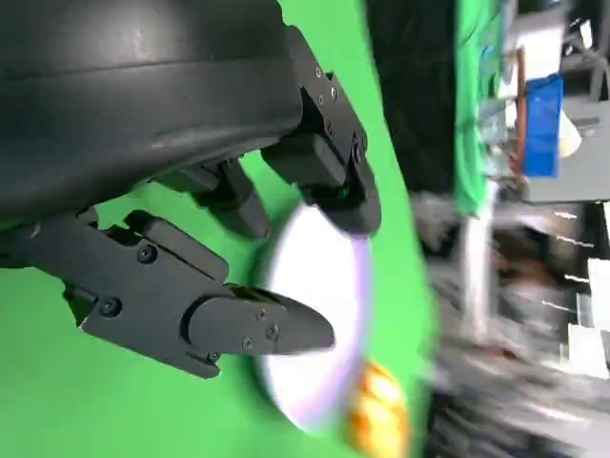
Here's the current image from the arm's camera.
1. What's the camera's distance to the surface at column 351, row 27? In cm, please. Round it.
45 centimetres.
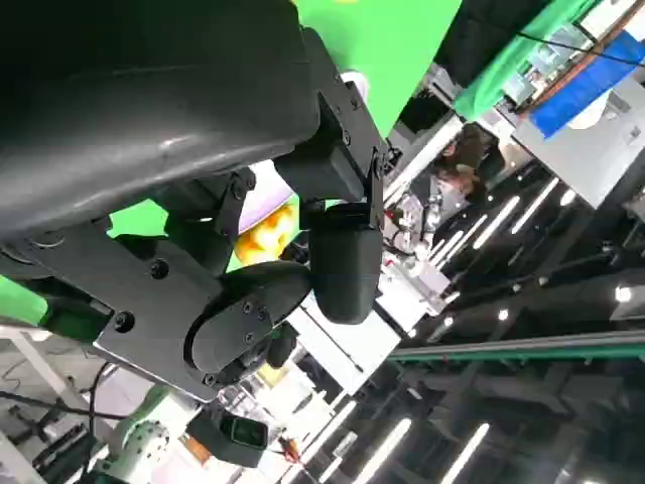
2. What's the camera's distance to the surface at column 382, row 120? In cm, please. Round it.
72 centimetres.
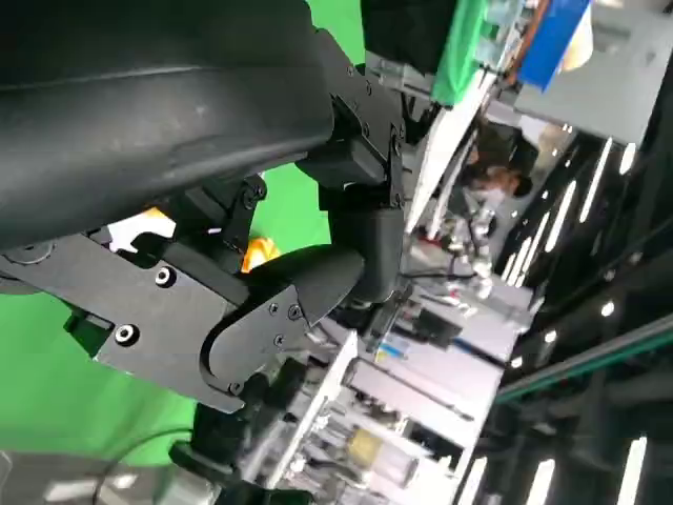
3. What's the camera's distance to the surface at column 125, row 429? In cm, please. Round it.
41 centimetres.
